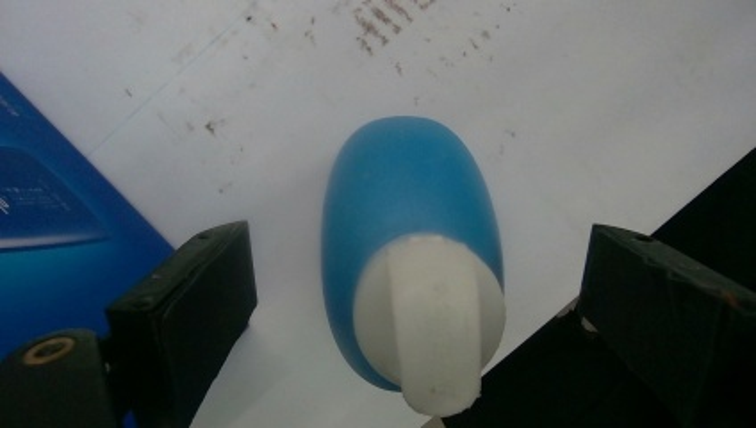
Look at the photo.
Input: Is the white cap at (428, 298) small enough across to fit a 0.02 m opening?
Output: No.
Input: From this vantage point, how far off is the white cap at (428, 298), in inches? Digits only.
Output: 2.9
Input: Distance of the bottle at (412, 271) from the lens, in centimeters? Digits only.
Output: 7.8
